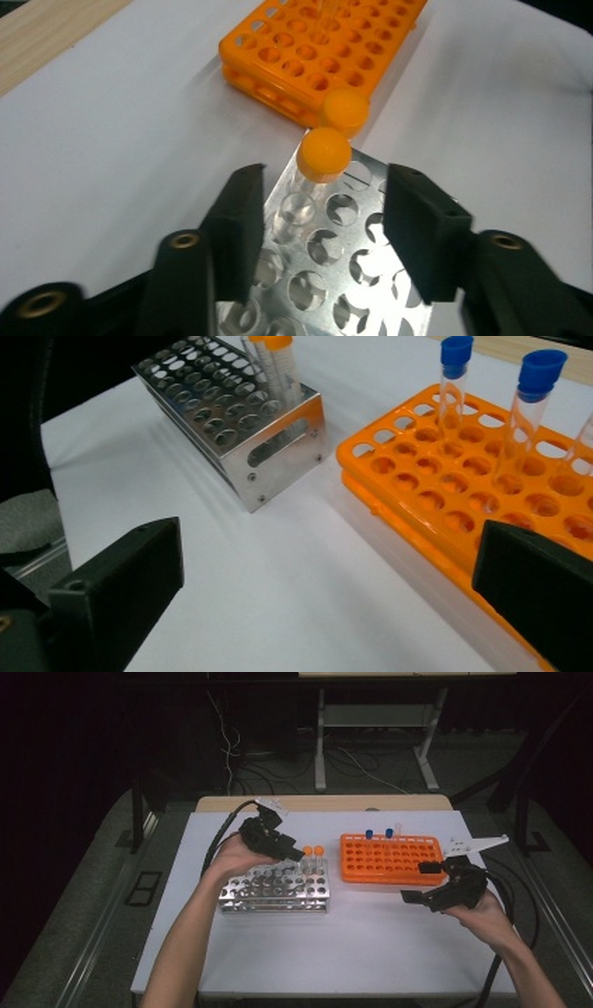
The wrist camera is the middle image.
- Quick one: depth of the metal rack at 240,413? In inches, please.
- roughly 10.4 inches
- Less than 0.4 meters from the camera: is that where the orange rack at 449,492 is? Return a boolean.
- true
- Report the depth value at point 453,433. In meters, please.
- roughly 0.217 meters
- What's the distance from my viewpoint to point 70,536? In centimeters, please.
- roughly 32.1 centimeters
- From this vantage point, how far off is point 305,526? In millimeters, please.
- roughly 268 millimeters
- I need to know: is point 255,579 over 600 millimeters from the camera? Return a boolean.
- false
